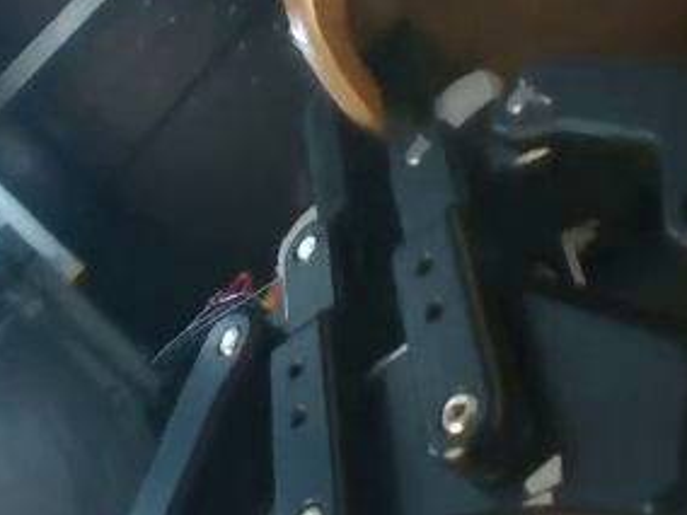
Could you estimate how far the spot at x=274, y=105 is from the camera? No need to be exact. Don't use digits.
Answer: Fourteen feet
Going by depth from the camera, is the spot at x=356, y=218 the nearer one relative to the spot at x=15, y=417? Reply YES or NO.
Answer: YES
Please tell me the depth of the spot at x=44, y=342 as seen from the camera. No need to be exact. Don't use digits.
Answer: Thirteen feet
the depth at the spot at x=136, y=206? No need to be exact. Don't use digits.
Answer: Fourteen feet
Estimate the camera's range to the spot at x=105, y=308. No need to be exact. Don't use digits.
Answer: Fourteen feet
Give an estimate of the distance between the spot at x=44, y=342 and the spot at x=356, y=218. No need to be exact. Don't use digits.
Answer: Thirteen feet
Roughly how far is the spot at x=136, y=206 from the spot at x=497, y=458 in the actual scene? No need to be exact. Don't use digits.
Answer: Fourteen feet
